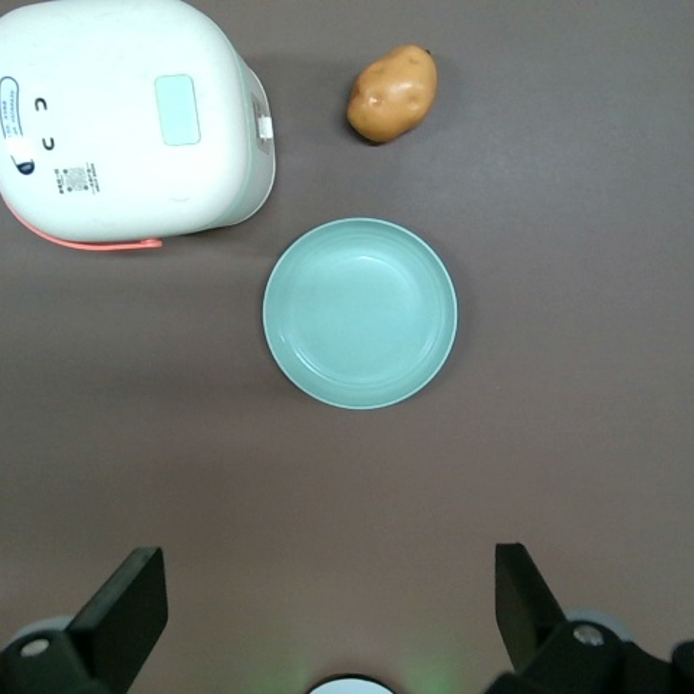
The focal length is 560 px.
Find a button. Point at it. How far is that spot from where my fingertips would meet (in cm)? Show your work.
Where the fingertips would meet: pixel (335, 539), depth ~ 15.5 cm
Button: pixel (177, 110), depth ~ 37.4 cm
Forward = object depth - fingertip depth = 37.4 - 15.5 = 21.9 cm
Right of the fingertips ~ -12.1 cm
Down from the fingertips ~ -21.4 cm
Distance = sqrt(forward**2 + right**2 + down**2) = sqrt(21.9**2 + (-12.1)**2 + (-21.4)**2) = 32.9 cm
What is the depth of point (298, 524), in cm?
64.1
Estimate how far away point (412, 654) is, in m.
0.68
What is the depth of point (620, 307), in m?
0.58
